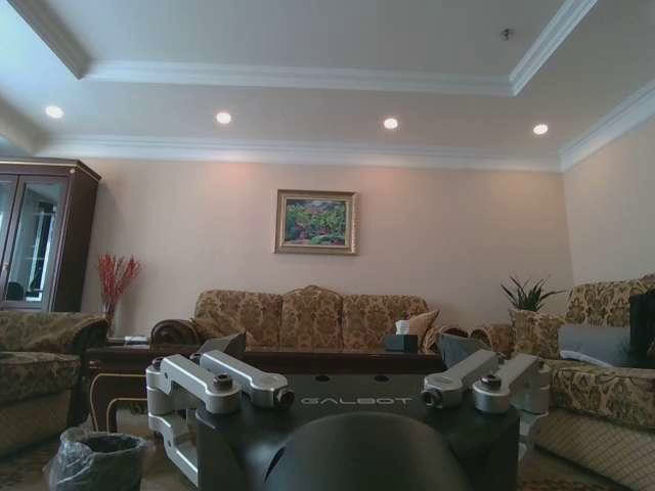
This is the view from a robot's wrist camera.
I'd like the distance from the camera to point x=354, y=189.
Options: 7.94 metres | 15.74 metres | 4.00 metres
4.00 metres
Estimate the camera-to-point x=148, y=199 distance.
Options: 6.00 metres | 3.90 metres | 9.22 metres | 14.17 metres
3.90 metres
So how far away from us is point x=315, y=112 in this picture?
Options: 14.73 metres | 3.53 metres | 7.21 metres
3.53 metres
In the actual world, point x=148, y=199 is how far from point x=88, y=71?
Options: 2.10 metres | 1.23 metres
1.23 metres
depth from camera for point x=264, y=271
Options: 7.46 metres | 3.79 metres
3.79 metres
